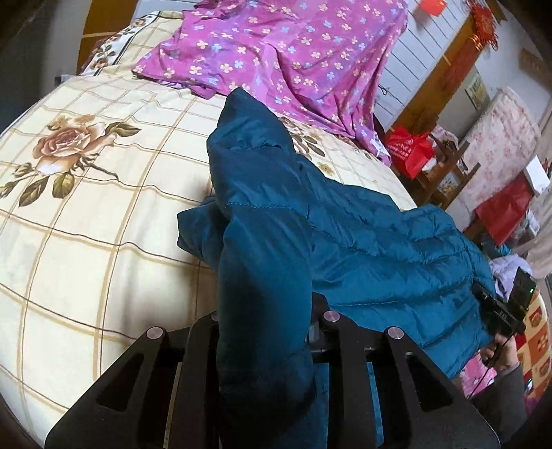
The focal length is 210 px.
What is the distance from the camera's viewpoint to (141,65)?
1.474ft

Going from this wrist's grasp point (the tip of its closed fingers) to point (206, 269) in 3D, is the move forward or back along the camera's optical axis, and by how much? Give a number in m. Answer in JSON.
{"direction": "forward", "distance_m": 0.099}

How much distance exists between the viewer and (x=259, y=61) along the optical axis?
2.100 feet

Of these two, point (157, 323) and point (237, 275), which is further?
point (157, 323)

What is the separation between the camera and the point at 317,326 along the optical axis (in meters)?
0.077

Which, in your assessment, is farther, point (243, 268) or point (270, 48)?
point (270, 48)

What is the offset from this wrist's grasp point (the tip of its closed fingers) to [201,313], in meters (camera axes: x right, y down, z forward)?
(-0.072, 0.053, 0.065)

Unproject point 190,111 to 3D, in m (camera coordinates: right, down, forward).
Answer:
(-0.200, -0.280, 0.436)

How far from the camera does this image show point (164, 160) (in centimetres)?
30.0

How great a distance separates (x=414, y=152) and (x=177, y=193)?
139.4cm

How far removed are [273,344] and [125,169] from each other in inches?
12.49

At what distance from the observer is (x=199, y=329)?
0.071 meters

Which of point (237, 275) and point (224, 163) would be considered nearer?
point (237, 275)

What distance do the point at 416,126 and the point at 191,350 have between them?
5.883 feet

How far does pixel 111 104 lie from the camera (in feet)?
1.070

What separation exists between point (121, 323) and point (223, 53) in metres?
0.792

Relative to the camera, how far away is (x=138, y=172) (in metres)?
0.263

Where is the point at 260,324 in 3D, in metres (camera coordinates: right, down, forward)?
(-0.004, 0.032, 0.066)

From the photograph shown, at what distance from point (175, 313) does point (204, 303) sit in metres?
0.034

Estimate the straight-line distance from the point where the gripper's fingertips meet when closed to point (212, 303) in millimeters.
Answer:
110

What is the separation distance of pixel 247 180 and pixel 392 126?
1603mm

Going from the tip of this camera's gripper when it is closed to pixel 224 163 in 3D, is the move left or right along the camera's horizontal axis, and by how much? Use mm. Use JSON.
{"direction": "left", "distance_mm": 26}

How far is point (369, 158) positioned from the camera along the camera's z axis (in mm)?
832

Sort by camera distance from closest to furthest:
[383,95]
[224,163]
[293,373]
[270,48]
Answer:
[293,373] < [224,163] < [270,48] < [383,95]

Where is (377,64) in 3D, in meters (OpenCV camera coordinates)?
(0.525, -0.820, 0.741)

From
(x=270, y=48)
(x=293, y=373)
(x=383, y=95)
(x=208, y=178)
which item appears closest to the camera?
(x=293, y=373)

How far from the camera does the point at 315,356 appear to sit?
2.67 inches
